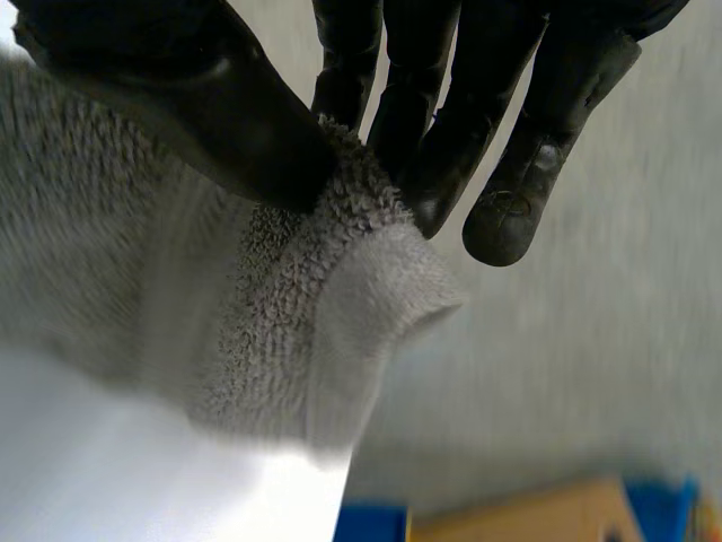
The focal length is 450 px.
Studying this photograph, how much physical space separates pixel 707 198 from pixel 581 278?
18.6 centimetres

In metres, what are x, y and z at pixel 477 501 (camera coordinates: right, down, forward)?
(0.215, 0.418, 0.787)

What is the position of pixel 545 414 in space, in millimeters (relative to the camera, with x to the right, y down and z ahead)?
(305, 239, 716)

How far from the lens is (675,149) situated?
576 mm

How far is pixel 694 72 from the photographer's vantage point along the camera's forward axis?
0.55 m

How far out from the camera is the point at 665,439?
69.3 centimetres

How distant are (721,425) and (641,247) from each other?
1.030ft

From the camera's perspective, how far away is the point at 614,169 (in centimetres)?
59.4

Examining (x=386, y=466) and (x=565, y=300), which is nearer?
(x=565, y=300)

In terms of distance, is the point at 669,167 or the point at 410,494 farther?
the point at 410,494

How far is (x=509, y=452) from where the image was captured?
747mm

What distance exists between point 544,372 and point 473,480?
0.797 feet

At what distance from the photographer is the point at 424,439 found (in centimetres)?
76.7

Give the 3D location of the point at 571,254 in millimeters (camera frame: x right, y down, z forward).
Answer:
(308, -18, 636)

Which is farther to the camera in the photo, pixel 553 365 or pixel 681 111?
pixel 553 365

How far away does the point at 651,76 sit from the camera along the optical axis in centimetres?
55.6

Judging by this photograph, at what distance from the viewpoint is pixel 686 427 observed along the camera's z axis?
0.68m

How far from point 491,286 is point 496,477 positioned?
0.35m

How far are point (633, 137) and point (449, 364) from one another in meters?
0.41

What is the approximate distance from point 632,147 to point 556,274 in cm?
19.6

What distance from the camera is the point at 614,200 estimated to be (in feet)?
1.99
